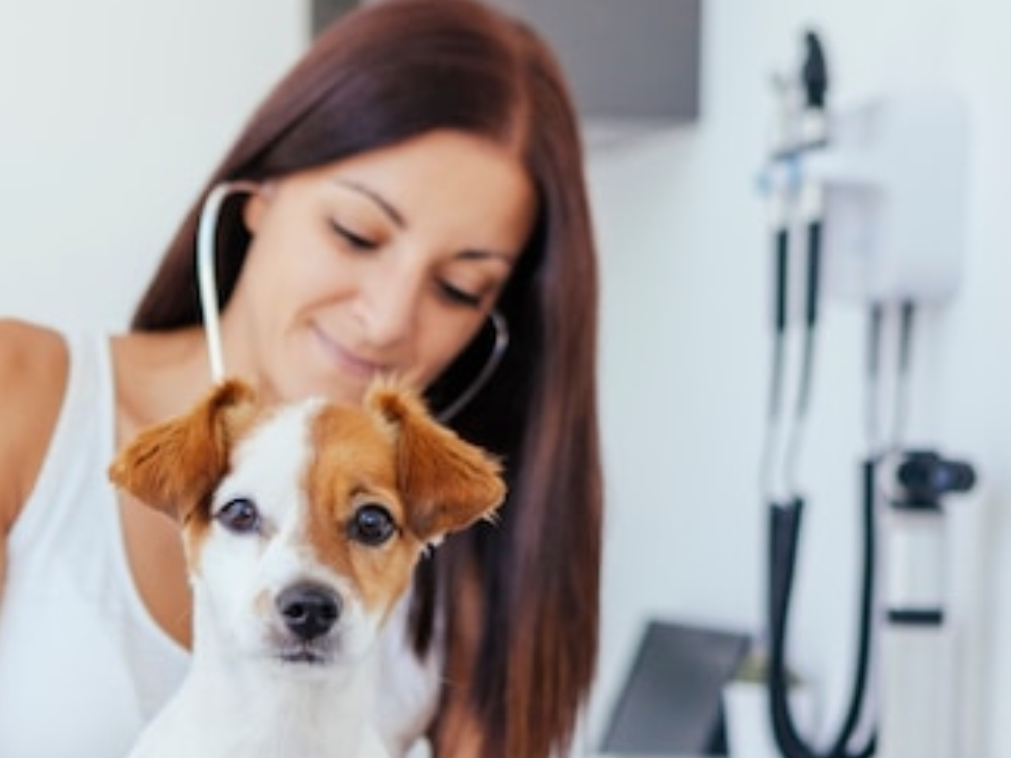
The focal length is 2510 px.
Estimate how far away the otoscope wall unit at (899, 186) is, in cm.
217.2
